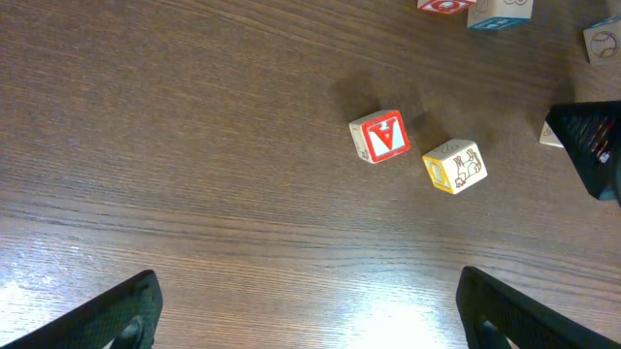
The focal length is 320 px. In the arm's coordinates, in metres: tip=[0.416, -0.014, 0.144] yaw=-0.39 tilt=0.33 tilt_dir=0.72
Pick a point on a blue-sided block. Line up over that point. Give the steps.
Blue-sided block: pixel (499, 23)
Where the gripper would land: (279, 187)
Gap right in the picture ≈ 0.163 m
Gap up in the picture ≈ 0.124 m
Picture right, in the arm's axes = (cos(yaw), sin(yaw)) = (cos(-0.39), sin(-0.39)) = (0.925, -0.380)
Picture up, in the arm's axes = (-sin(yaw), cos(yaw)) = (0.380, 0.925)
Move = gap right * picture right + gap up * picture up = 0.163 * (0.925, -0.380) + 0.124 * (0.380, 0.925) = (0.198, 0.053) m
Goal = tip + move = (0.416, -0.014) + (0.198, 0.053) = (0.614, 0.039) m
Distance to move = sqrt(0.198^2 + 0.053^2) = 0.205 m
Lined up already (within 0.02 m)? 0.205 >= 0.02, so no
